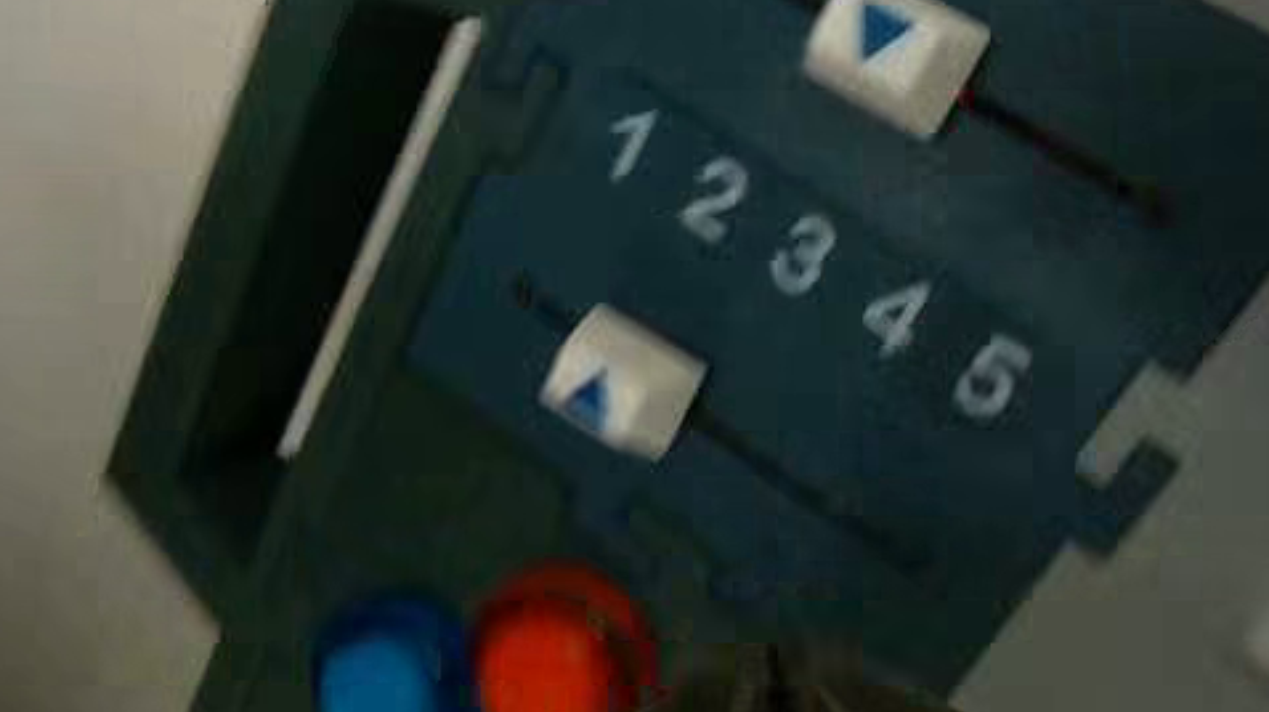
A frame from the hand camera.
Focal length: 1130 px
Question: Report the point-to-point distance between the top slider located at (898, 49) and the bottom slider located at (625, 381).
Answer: Approx. 5.4 cm.

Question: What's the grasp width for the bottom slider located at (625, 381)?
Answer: Approx. 2.0 cm.

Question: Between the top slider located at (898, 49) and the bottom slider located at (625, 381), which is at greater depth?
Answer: The bottom slider.

